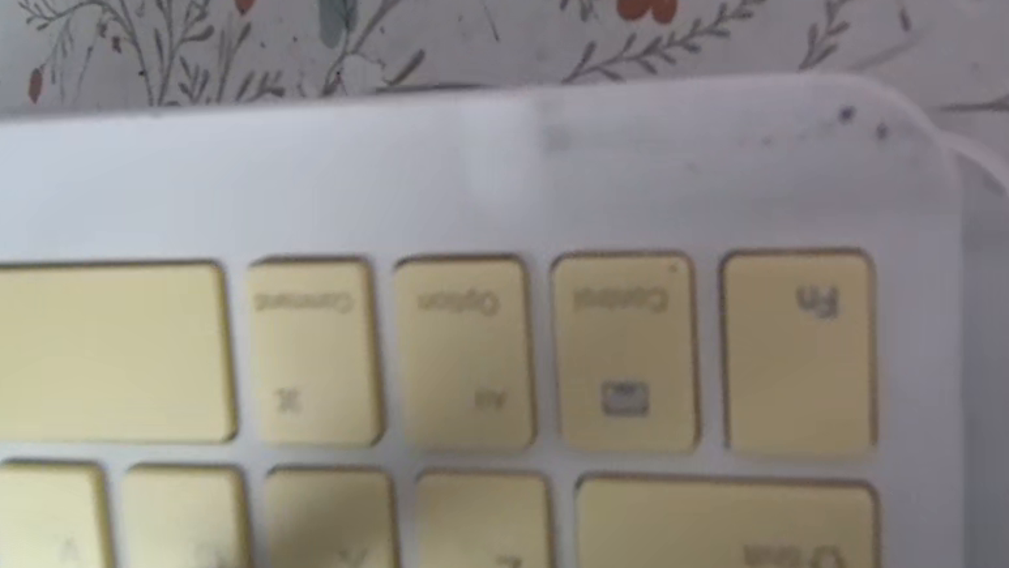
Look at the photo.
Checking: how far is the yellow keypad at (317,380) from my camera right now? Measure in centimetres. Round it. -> 9 cm
